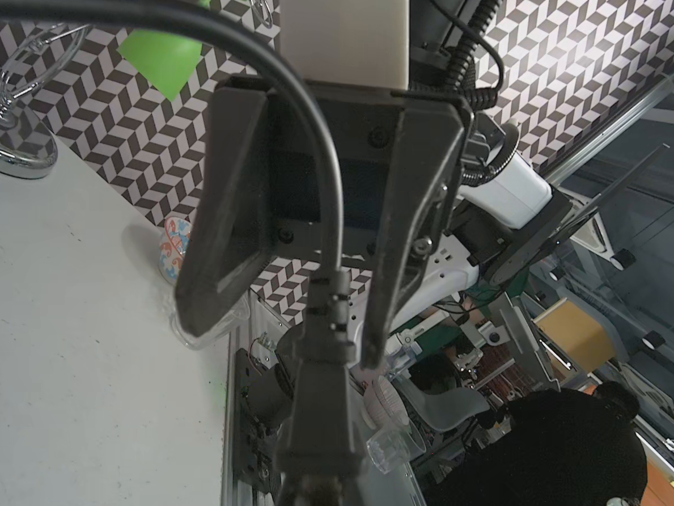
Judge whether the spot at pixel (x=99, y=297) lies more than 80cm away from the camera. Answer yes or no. No.
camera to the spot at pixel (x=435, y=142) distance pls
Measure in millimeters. 119mm.
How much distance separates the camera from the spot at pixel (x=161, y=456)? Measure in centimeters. 34cm.
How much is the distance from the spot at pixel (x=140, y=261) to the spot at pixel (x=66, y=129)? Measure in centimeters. 26cm.
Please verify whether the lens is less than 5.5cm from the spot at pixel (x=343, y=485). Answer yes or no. No.
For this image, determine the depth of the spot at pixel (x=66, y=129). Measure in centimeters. 56cm.
